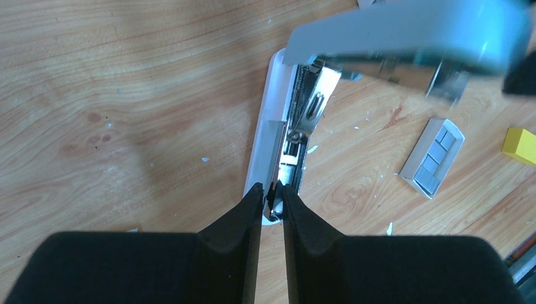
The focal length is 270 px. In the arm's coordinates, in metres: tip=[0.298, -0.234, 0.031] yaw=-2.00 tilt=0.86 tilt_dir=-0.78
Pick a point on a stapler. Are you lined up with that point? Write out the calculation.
Stapler: pixel (419, 44)
Where the gripper would land if lowered straight down: (271, 188)
Error right in the picture ≈ 0.005 m
Error up in the picture ≈ 0.053 m
Picture right, in the arm's axes = (cos(yaw), sin(yaw)) = (cos(-2.00), sin(-2.00)) = (-0.416, -0.909)
Picture up, in the arm's axes = (-sin(yaw), cos(yaw)) = (0.909, -0.416)
Move = error right × picture right + error up × picture up = 0.005 × (-0.416, -0.909) + 0.053 × (0.909, -0.416) = (0.046, -0.027) m
Target = tip + move = (0.298, -0.234) + (0.046, -0.027) = (0.344, -0.261) m
Distance to move = √(0.046² + (-0.027)²) = 0.053 m
Lined up (within 0.02 m)? 0.053 ≥ 0.02, so no
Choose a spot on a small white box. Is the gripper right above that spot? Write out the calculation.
Small white box: pixel (436, 149)
Where the gripper would land if lowered straight down: (271, 188)
Error right in the picture ≈ 0.146 m
Error up in the picture ≈ 0.020 m
Picture right, in the arm's axes = (cos(yaw), sin(yaw)) = (cos(-2.00), sin(-2.00)) = (-0.416, -0.909)
Picture up, in the arm's axes = (-sin(yaw), cos(yaw)) = (0.909, -0.416)
Move = error right × picture right + error up × picture up = 0.146 × (-0.416, -0.909) + 0.020 × (0.909, -0.416) = (-0.043, -0.141) m
Target = tip + move = (0.298, -0.234) + (-0.043, -0.141) = (0.255, -0.375) m
Distance to move = √((-0.043)² + (-0.141)²) = 0.147 m
Lined up (within 0.02 m)? 0.147 ≥ 0.02, so no
